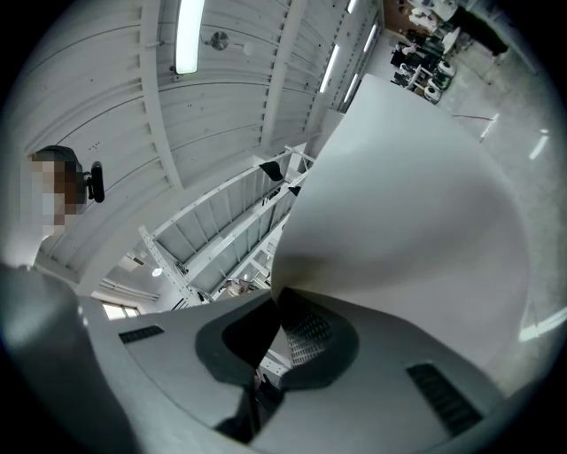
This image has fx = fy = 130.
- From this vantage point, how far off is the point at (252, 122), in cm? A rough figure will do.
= 183
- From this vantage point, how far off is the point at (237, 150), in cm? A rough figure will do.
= 198
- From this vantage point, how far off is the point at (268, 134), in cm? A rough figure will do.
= 211
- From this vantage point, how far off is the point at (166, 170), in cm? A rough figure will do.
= 112
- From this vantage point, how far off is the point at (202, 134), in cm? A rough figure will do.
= 131
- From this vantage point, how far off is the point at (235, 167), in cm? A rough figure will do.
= 206
